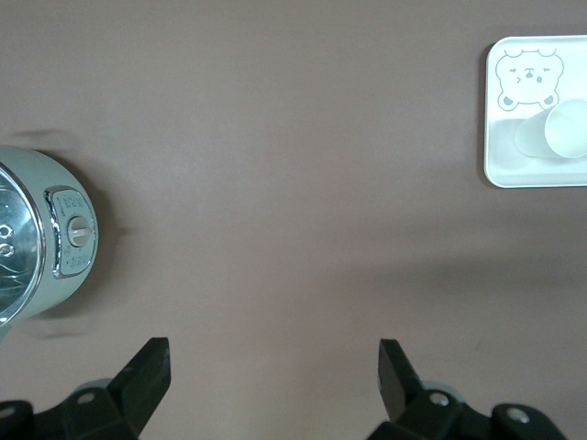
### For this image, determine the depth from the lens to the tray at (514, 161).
It's 54.3 centimetres away.

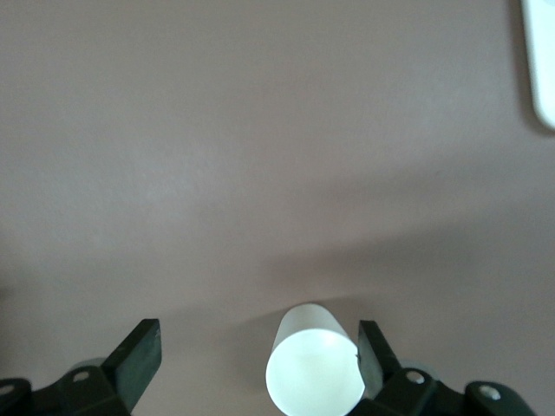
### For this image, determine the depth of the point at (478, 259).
It's 33.0 centimetres away.

